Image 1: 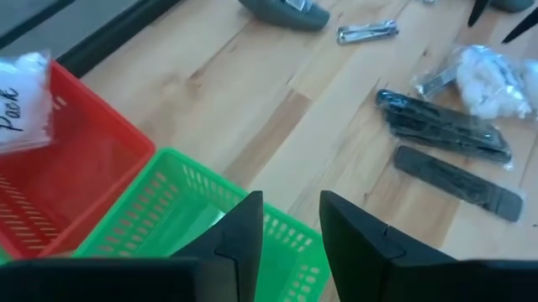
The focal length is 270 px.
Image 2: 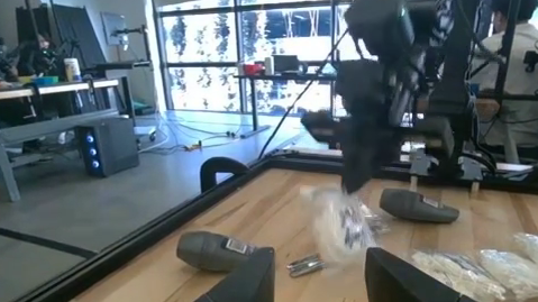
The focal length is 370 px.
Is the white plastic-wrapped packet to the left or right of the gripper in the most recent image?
Right
